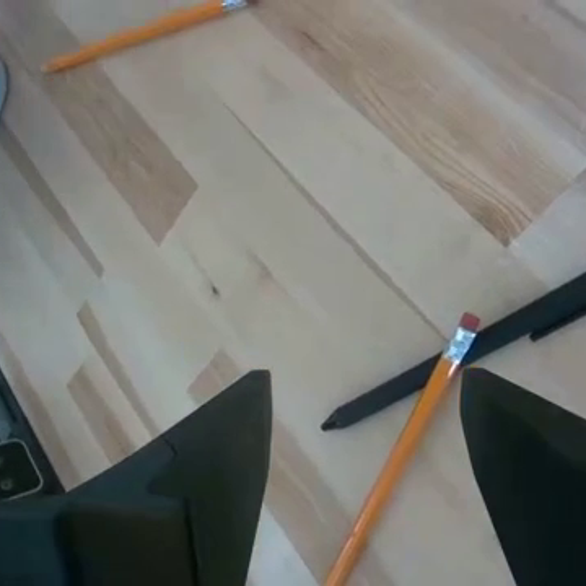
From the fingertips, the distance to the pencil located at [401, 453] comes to 129 mm.
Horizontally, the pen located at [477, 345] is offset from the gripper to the right.
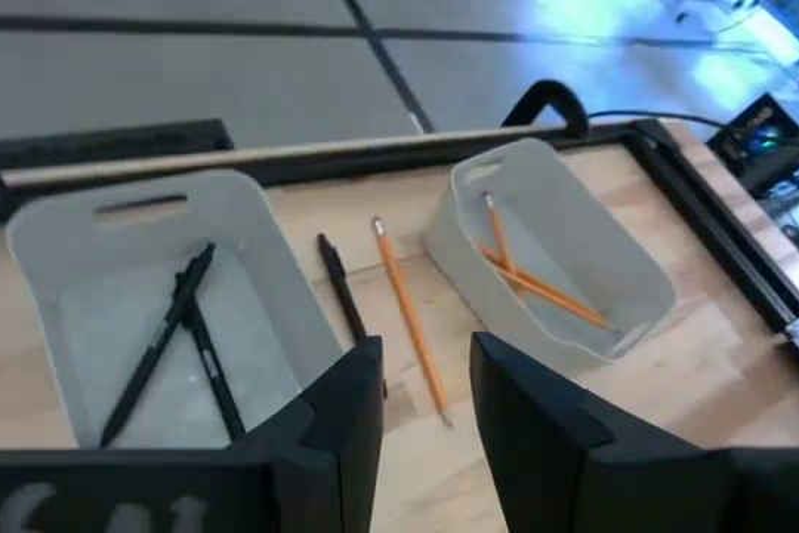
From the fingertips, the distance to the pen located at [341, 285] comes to 276 mm.
